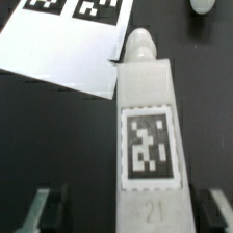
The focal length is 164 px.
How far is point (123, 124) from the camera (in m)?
0.08
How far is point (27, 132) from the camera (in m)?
0.12
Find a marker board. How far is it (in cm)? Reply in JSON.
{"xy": [62, 47], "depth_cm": 15.6}
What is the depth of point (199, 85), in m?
0.12
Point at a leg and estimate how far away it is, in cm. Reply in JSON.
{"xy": [145, 104], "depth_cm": 8.5}
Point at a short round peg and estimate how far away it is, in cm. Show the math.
Position in the image: (138, 44)
Opposite edges: (124, 46), (154, 44)
Size in pixels = √((154 - 124)² + (46 - 44)²) = 30 px
True size ≈ 2.0 cm
Depth = focal length · true size / size in pixels = 164 · 2.0 / 30 = 10.9 cm
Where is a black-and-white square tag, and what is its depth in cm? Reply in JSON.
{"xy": [145, 143], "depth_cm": 7.7}
